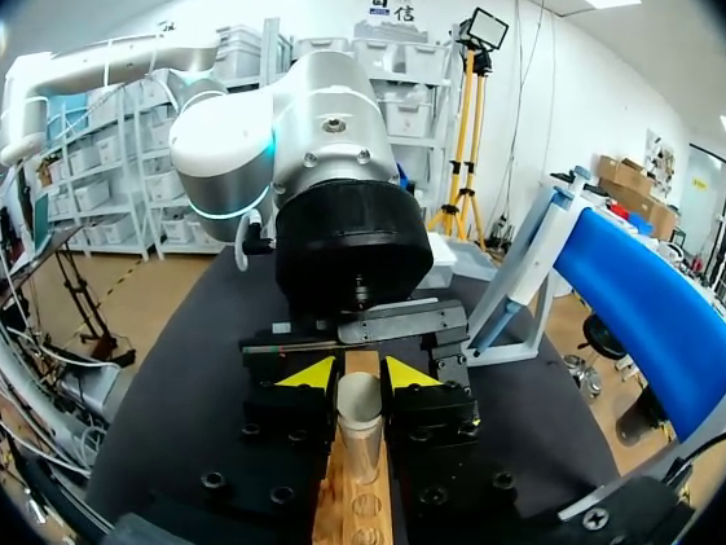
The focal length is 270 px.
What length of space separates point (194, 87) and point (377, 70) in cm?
144.6

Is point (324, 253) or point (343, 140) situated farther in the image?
point (343, 140)

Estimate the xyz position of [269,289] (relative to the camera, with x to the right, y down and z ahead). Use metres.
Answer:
(-0.183, 0.034, 0.517)

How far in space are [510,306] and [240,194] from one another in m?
0.286

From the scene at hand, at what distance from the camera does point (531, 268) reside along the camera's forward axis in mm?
219

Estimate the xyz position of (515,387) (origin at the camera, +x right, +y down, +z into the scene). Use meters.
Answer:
(0.222, 0.170, 0.328)

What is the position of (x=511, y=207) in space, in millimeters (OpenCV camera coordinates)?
(1480, -630, 2373)

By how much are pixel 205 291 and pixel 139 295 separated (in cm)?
174.8

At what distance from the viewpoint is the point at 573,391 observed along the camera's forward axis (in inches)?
11.91

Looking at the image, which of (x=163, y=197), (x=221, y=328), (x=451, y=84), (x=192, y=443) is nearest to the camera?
(x=192, y=443)

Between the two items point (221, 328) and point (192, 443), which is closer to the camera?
point (192, 443)

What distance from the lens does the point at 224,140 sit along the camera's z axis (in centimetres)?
18.4

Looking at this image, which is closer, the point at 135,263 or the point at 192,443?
the point at 192,443

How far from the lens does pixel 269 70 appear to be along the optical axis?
1.289m

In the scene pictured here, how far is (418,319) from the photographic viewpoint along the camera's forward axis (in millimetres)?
152

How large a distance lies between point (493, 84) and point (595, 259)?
2.432 m

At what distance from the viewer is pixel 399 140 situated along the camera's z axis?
60.52 inches

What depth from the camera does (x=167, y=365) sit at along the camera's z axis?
1.068 ft

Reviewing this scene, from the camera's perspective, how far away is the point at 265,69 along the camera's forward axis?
50.43 inches

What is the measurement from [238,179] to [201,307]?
1.113ft

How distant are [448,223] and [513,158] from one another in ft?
3.625

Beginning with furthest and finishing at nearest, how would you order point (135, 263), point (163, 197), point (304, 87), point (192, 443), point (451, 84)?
point (135, 263), point (163, 197), point (451, 84), point (192, 443), point (304, 87)

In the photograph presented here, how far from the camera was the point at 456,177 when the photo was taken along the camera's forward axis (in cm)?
157.2
